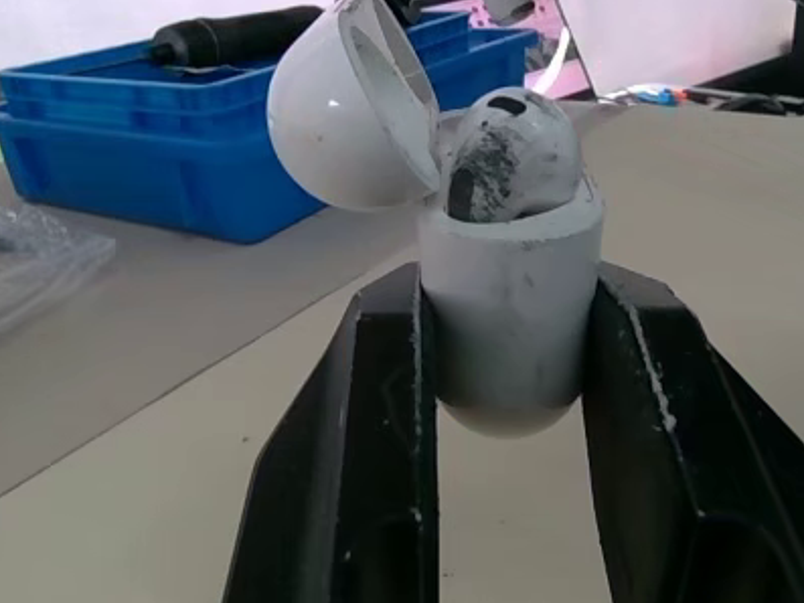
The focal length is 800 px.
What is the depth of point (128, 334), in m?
0.33
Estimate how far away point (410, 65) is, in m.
0.09
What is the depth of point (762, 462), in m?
0.06
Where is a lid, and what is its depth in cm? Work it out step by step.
Position in the image: (349, 98)
Endpoints: (306, 30), (399, 203)
Size in the image = sqrt((399 - 306)^2 + (203 - 30)^2) = 196 px
Physical size ≈ 1.9 cm
Distance = focal length * physical size / size in the image = 800 * 1.9 / 196 = 7.8 cm
